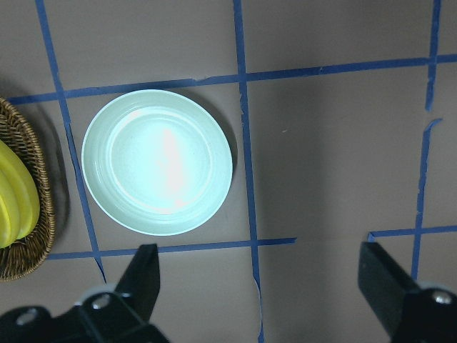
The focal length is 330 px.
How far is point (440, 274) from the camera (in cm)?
50.7
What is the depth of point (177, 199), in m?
0.469
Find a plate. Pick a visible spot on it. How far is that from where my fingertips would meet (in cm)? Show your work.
Where the fingertips would meet: at (258, 251), depth ≈ 15.9 cm
Plate: at (156, 156), depth ≈ 45.2 cm
Forward = object depth - fingertip depth = 45.2 - 15.9 = 29.3 cm
Right of the fingertips ≈ -11.7 cm
Down from the fingertips ≈ -5.7 cm
Straight-line distance = √(forward² + right² + down²) = √(29.3² + (-11.7)² + (-5.7)²) = 32.1 cm
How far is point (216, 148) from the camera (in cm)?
44.0
